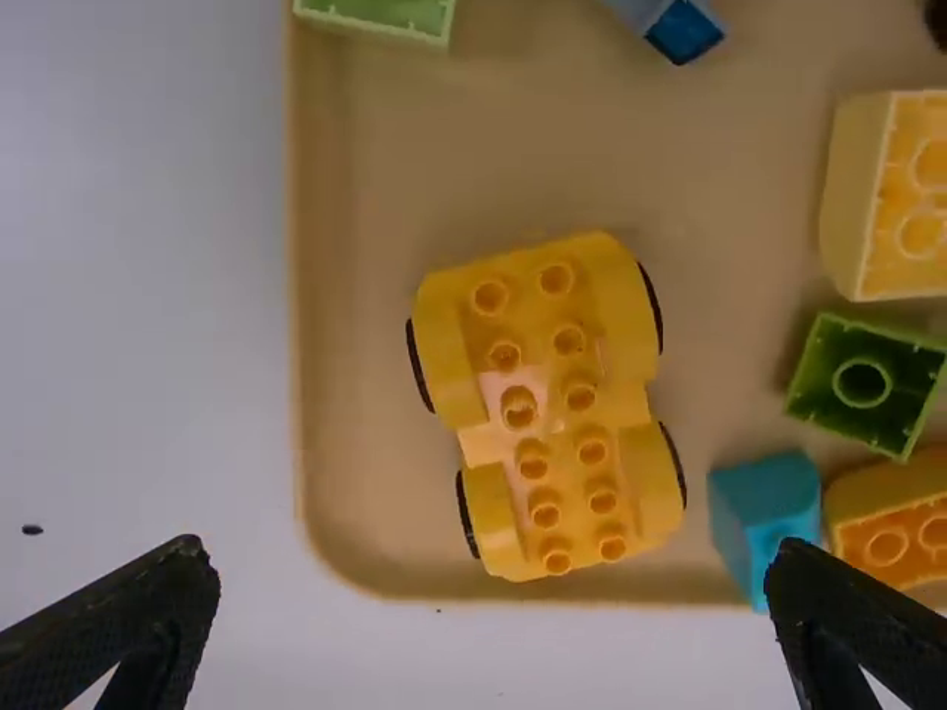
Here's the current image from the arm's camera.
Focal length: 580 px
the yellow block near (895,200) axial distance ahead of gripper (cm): 7.3
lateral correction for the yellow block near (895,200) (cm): 10.0 to the right
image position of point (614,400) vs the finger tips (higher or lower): higher
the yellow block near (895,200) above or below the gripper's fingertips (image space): above
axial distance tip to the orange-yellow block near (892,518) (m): 0.063
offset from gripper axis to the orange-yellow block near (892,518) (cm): 12.1 to the right, 4.5 down
